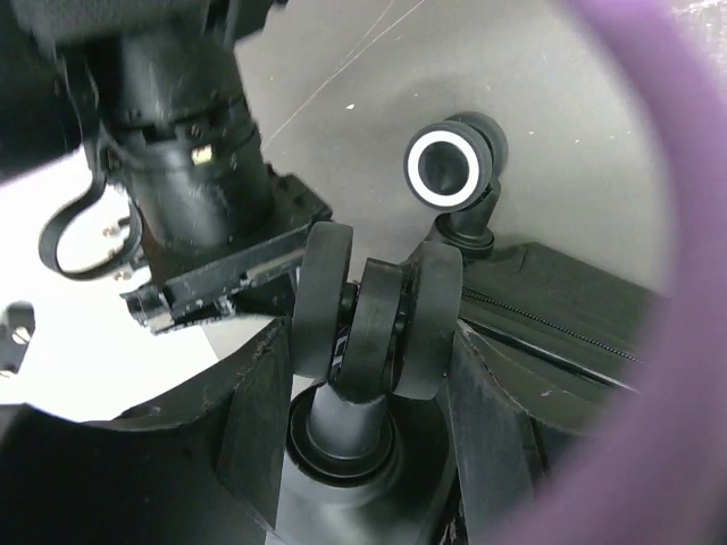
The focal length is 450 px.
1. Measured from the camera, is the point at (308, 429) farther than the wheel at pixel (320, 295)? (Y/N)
Y
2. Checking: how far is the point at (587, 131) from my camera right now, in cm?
About 26.8 cm
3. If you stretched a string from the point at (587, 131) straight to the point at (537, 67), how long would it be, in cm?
About 4.9 cm
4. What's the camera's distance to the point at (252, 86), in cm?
About 35.3 cm
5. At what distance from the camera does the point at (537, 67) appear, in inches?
About 10.4 in
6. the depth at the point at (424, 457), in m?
About 0.197 m
